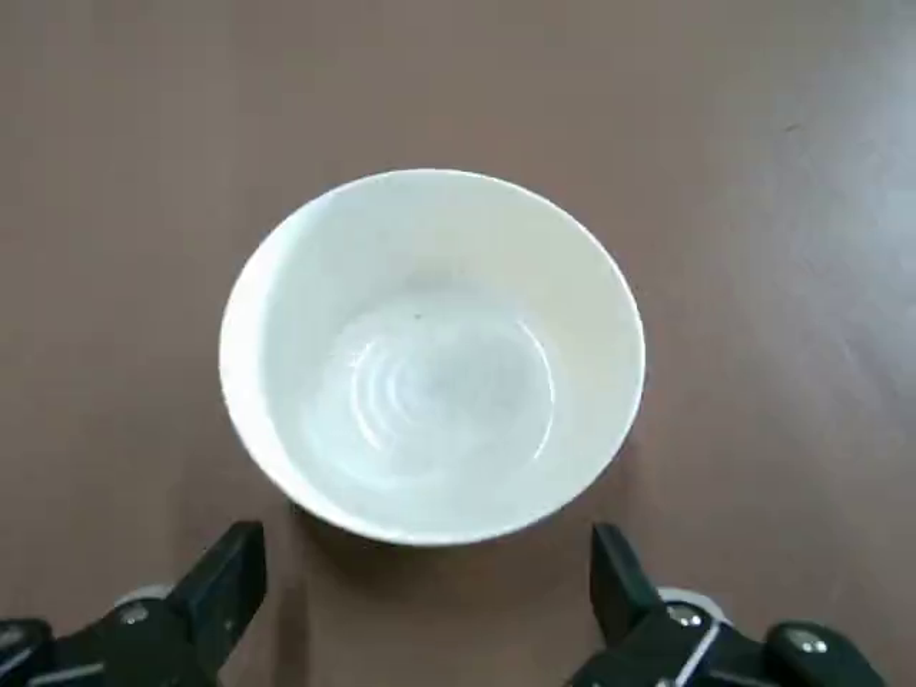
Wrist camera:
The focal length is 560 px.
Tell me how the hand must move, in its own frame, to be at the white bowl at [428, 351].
Left 0.004 metres / up 0.045 metres / forward 0.050 metres.

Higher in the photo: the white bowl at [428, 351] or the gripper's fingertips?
The white bowl at [428, 351].

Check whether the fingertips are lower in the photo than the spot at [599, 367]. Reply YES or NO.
YES.

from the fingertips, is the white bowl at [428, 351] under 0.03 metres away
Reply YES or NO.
NO.

